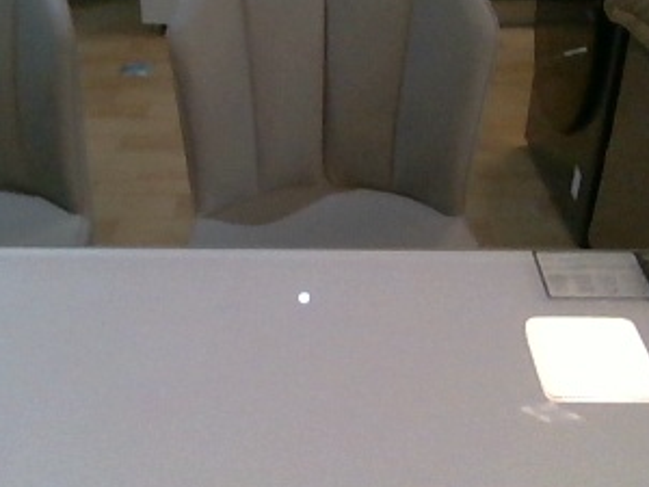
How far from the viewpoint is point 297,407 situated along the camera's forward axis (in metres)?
0.644

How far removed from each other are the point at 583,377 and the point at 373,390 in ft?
0.540

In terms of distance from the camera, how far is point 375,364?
0.691 meters

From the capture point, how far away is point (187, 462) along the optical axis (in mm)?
593

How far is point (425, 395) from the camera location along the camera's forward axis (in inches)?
25.99

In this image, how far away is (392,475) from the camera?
0.587 meters

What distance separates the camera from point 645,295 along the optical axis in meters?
0.775

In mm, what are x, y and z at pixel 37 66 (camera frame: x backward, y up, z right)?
(-1169, 244, -394)

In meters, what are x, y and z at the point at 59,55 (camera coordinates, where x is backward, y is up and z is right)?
(-1.151, 0.254, -0.358)

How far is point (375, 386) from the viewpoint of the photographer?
667 millimetres

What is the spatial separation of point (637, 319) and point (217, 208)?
2.220 feet

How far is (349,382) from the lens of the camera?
67.2cm

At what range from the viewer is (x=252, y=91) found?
120.6cm

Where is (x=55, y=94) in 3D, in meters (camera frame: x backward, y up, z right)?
(-1.177, 0.206, -0.373)
